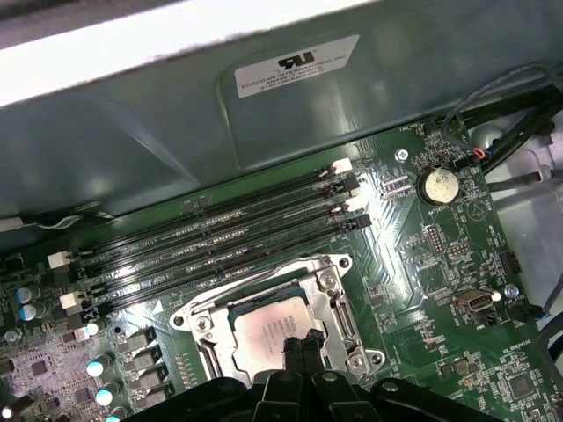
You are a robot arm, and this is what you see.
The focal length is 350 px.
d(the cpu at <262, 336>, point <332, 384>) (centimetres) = 8.0
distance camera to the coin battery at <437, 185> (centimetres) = 19.6
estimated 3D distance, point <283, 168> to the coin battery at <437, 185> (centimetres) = 8.7
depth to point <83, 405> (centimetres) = 18.1
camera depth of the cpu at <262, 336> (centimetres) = 18.2
